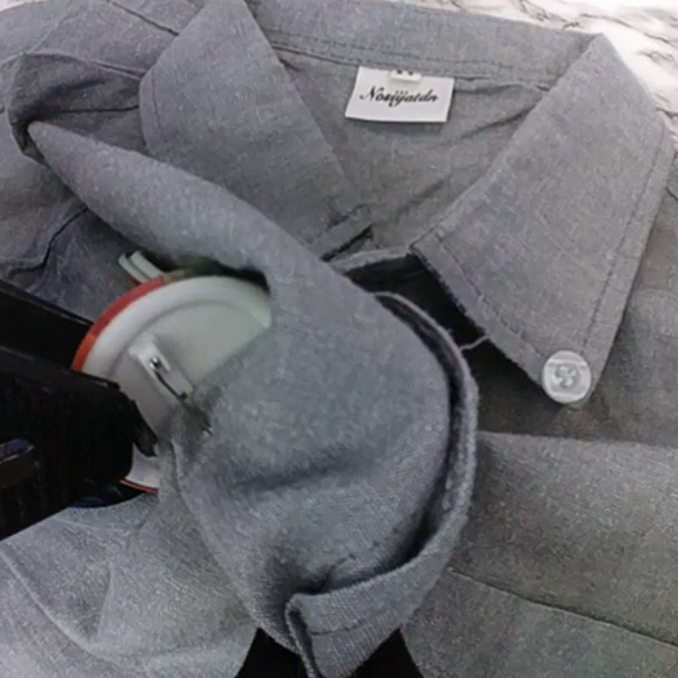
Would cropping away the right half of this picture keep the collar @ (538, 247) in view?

No.

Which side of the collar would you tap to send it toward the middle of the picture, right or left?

Right.

